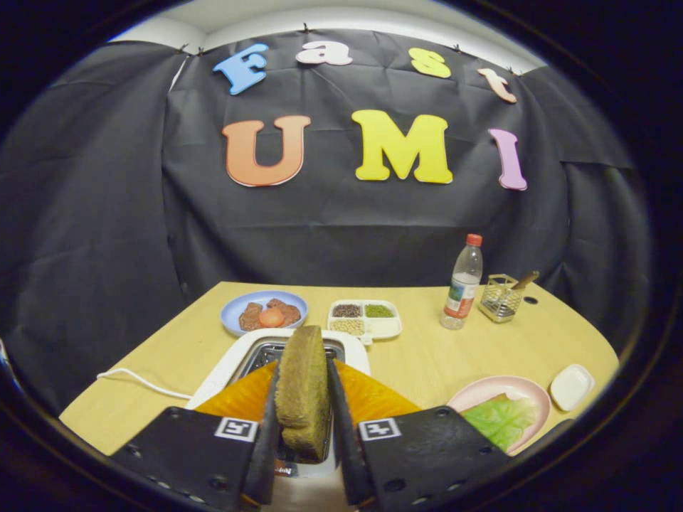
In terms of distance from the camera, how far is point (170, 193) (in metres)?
0.657

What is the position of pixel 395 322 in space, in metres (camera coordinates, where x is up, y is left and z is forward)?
(-0.168, -0.124, 0.481)

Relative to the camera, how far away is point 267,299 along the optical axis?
0.574 m

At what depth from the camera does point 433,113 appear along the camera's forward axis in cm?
66.9

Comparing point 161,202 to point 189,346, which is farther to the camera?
point 161,202

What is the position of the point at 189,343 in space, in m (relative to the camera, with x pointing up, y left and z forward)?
(-0.211, 0.309, 0.364)

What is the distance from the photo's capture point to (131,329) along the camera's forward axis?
0.492 meters

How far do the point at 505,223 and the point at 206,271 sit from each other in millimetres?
1251

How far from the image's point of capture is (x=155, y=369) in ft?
0.850

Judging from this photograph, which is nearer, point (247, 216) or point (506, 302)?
point (506, 302)

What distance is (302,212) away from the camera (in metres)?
0.758

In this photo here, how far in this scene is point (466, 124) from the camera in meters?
0.676

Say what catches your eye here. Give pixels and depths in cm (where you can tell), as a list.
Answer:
- plastic bottle (463, 283): 42.9 cm
- wire basket (500, 297)
- white toaster (233, 359): 15.5 cm
- blue plate (233, 307): 51.3 cm
- leafy greens (500, 419)
- pink plate (479, 390): 23.8 cm

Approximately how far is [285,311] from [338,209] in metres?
0.436

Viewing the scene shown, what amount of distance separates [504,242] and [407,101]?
2.506 ft

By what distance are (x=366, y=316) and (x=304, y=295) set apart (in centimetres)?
22.7

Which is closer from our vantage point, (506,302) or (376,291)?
(506,302)

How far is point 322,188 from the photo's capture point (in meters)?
0.745
